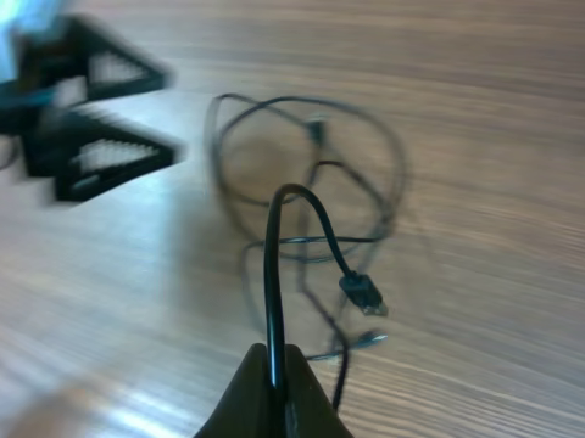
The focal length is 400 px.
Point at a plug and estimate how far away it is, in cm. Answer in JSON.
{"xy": [360, 290], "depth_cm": 37.2}
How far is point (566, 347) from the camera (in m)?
0.327
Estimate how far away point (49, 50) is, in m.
0.256
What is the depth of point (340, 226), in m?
0.386
